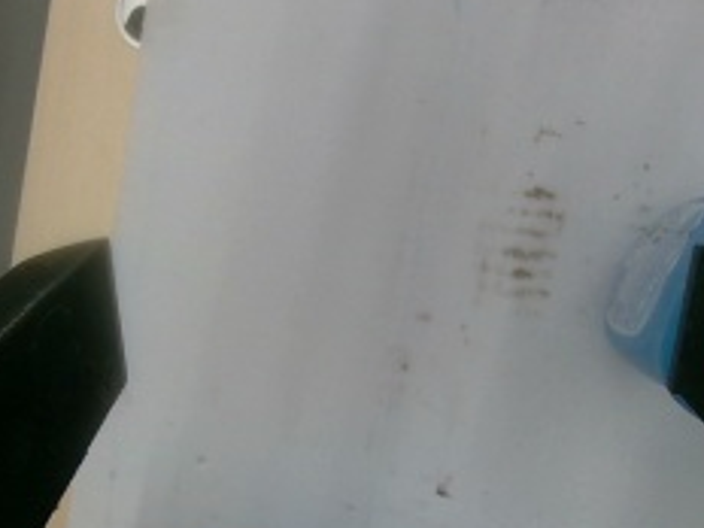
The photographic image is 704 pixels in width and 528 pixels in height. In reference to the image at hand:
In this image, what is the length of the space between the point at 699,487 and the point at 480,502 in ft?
0.377

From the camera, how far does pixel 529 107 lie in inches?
14.44

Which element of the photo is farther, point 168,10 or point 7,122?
point 7,122

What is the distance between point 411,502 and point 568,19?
28.8cm

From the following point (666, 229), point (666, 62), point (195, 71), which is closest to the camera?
point (666, 229)

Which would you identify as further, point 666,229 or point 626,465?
point 626,465

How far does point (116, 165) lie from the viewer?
17.87 inches

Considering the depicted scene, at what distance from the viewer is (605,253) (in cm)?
36.1

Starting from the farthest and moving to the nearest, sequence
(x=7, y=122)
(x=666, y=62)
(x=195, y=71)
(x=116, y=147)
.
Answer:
1. (x=7, y=122)
2. (x=116, y=147)
3. (x=195, y=71)
4. (x=666, y=62)

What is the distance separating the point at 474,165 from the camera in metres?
0.375

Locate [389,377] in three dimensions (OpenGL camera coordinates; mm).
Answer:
(22, -67, -392)

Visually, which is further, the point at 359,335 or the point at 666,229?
the point at 359,335

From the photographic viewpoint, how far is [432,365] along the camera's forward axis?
1.265ft

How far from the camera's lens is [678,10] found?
13.64 inches

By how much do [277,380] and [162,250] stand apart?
0.113 m

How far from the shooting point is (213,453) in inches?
16.60

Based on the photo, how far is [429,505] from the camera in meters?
0.389

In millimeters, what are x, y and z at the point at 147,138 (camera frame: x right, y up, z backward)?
(-134, 82, -424)

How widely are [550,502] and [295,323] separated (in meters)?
0.178

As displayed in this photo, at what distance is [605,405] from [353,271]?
0.519 ft

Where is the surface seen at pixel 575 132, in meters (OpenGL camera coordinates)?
(0.121, 0.072, -0.362)

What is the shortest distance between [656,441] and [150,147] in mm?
347

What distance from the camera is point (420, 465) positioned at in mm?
390
